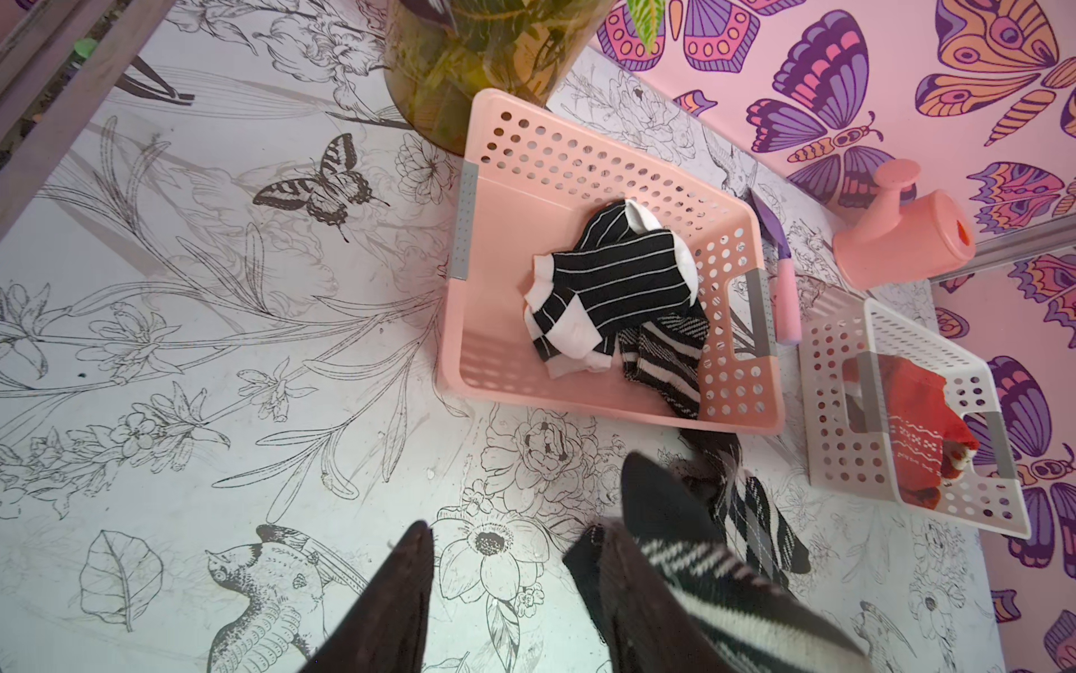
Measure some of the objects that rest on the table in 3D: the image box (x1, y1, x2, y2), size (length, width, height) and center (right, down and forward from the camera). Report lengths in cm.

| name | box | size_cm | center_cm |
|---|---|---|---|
| pink plastic basket | [439, 89, 784, 434] | [31.8, 21.2, 8.3] | [7.5, -3.9, 33.6] |

